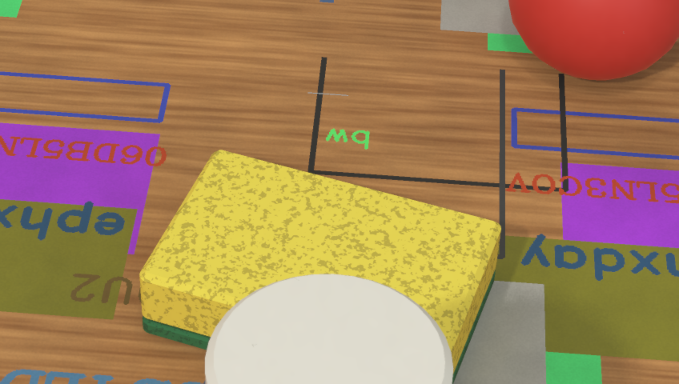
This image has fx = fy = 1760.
| the sponge at (307,233) observed depth (cm) | 57.4 |
| the point at (241,367) observed depth (cm) | 39.4 |
| the point at (223,373) observed depth (cm) | 39.2 |
